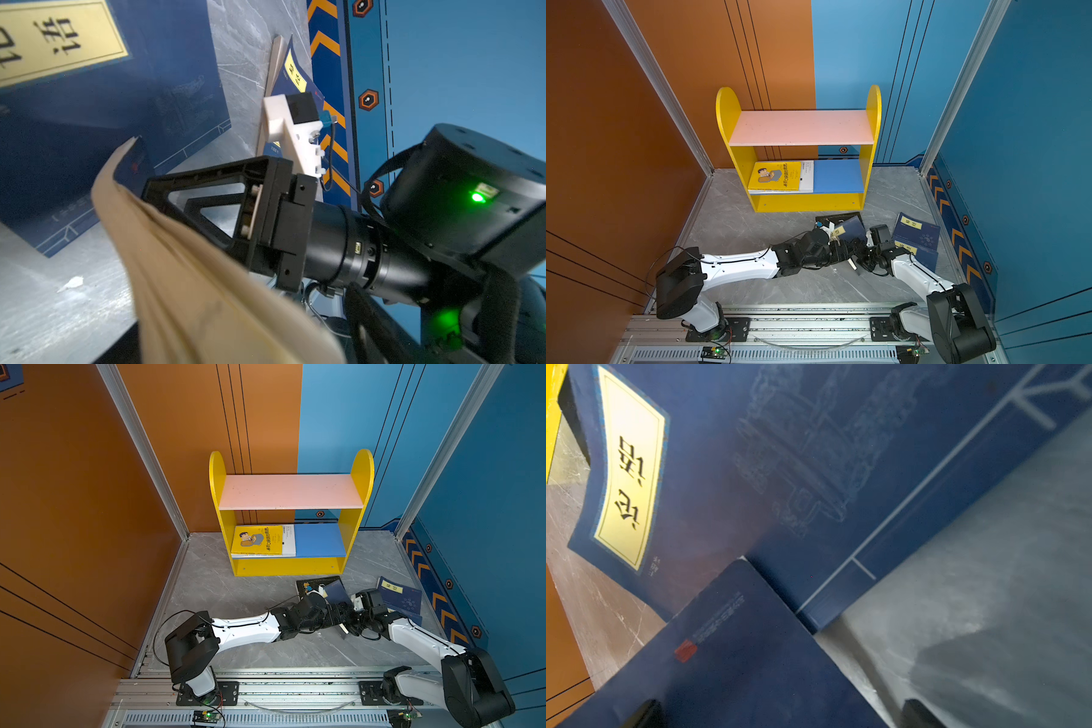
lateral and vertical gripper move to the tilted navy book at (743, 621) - left: 1.2 cm, up: 2.0 cm
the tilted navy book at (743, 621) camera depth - 10.3 cm
